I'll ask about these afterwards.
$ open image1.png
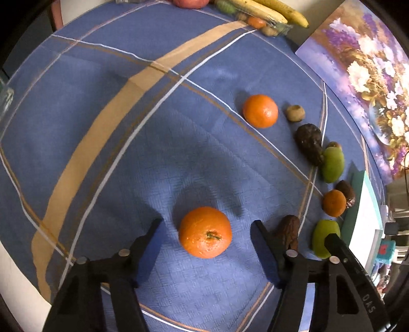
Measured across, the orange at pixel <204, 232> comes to 0.036m.
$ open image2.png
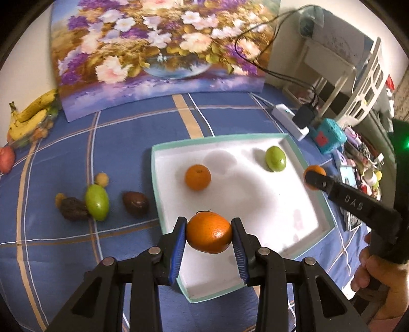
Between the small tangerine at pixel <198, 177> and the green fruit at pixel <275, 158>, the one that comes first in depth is the small tangerine.
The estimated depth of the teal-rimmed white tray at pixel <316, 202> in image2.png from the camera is 0.261m.
